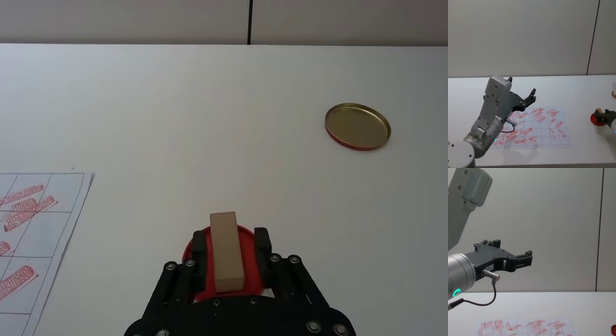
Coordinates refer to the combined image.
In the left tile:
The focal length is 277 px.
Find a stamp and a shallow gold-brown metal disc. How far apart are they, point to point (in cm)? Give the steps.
Stamp: pixel (225, 251), depth ≈ 16.2 cm
Shallow gold-brown metal disc: pixel (357, 126), depth ≈ 27.3 cm
Gap in the image plane ≈ 16.0 cm
Depth gap = 27.3 − 16.2 = 11.1 cm
Total distance = √(gap in the image plane² + depth gap²) = √(16.0² + 11.1²) = 19.5 cm
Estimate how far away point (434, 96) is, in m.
0.301
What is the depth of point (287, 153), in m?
0.263
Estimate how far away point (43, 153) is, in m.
0.272
